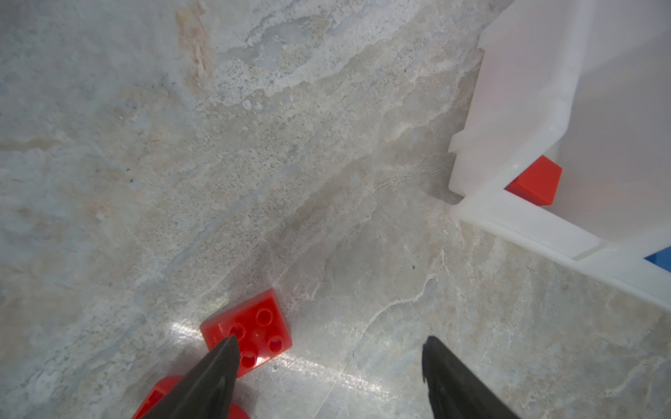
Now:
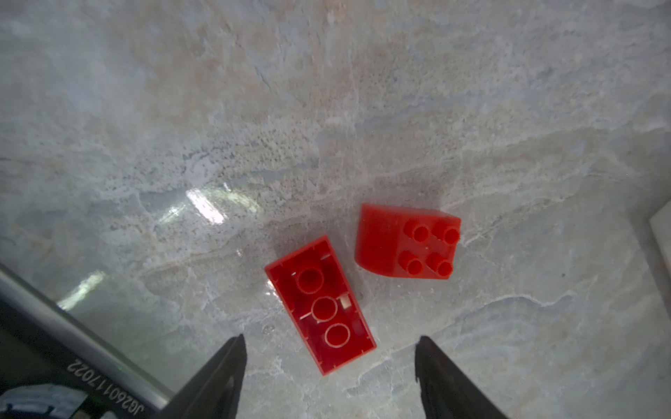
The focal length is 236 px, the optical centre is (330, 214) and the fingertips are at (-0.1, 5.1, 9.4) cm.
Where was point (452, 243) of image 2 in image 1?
[268, 323]
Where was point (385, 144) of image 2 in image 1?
[196, 269]
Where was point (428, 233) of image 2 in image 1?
[242, 330]
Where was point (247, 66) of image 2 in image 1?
[47, 286]
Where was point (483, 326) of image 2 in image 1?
[375, 350]
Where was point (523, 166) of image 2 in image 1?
[320, 215]
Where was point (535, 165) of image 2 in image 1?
[328, 209]
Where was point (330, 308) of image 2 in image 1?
out of view
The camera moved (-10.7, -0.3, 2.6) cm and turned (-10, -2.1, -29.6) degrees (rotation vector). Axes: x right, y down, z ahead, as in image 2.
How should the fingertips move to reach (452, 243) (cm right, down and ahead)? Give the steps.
Match in image 1: (268, 323)
Lens distortion: small
Without the rotation = (268, 323) rotated by (10, 2.1, 29.6) degrees = (247, 238)
Disparity in x = 247 - 452 = -205 px
Pixels from centre = 247 - 330 = -83 px
Depth = (focal length × move right - pixels from centre × move ahead) / disparity = (236 × (-10.7) - (-83) × 2.6) / (-205) = (-2525.2 - (-215.8)) / (-205) = -2309.4 / (-205) = 11.3 cm
Right of the camera = (x - centre x) × depth / focal length = (452 - 330) × 11.3 / 236 = 5.8 cm
Down from the camera = (y - centre y) × depth / focal length = (243 - 214) × 11.3 / 236 = 1.4 cm
From the fingertips = (right, down, depth) - fingertips = (5.8, 1.4, 11.3) - (-0.1, 5.1, 9.4) = (5.9, -3.7, 1.9) cm
Is that point where the fingertips would close? no
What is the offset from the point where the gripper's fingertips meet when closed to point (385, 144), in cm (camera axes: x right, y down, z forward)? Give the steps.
Match in image 1: (196, 269)
Lens distortion: small
Without the rotation = (196, 269) rotated by (10, 2.1, 29.6) degrees = (208, 159)
Disparity in x = 208 - 385 = -177 px
Pixels from centre = 208 - 330 = -122 px
Depth = (focal length × move right - pixels from centre × move ahead) / disparity = (236 × (-10.7) - (-122) × 2.6) / (-177) = (-2525.2 - (-317.2)) / (-177) = -2208 / (-177) = 12.5 cm
Right of the camera ≈ 2.9 cm
Down from the camera ≈ -3.5 cm
From the fingertips = (right, down, depth) - fingertips = (2.9, -3.5, 12.5) - (-0.1, 5.1, 9.4) = (3.0, -8.6, 3.1) cm
Is that point where the fingertips would close? no
